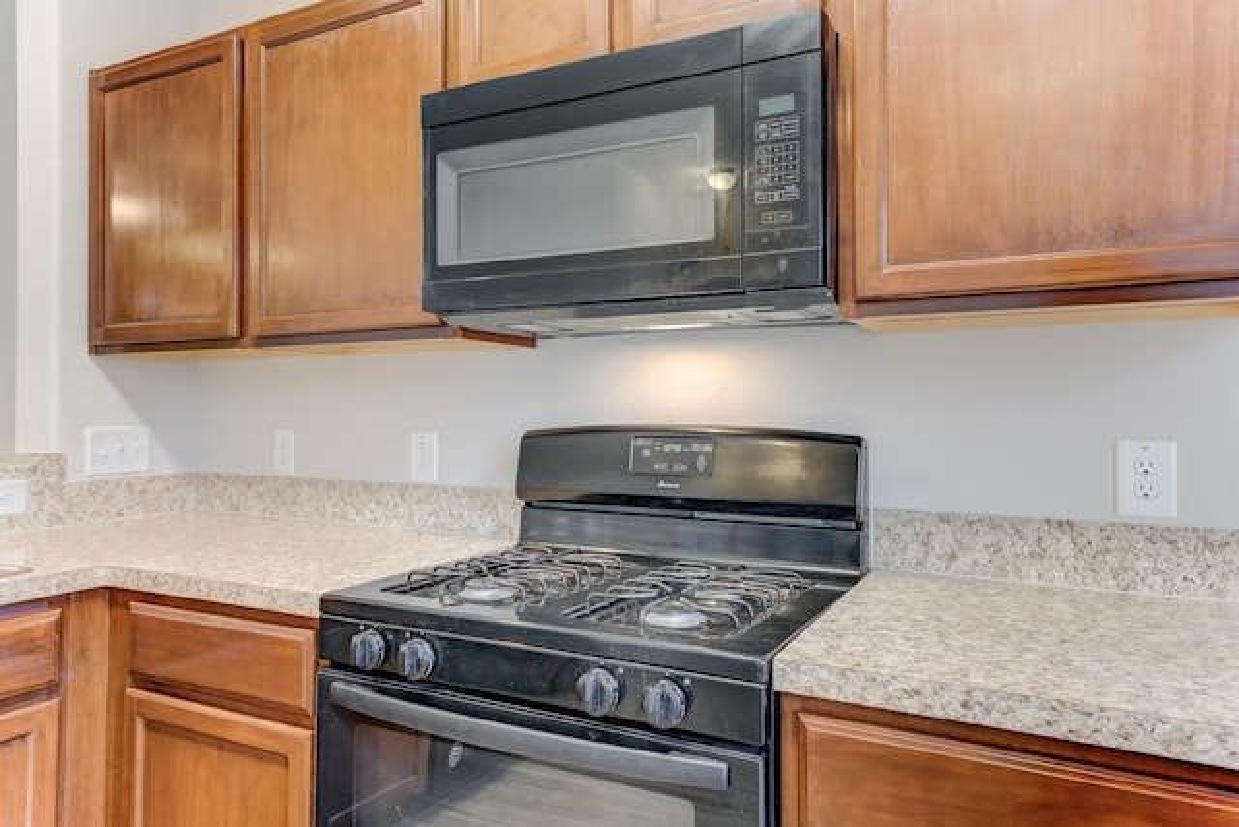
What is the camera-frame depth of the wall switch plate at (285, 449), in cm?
220.1
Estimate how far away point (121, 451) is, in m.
2.148
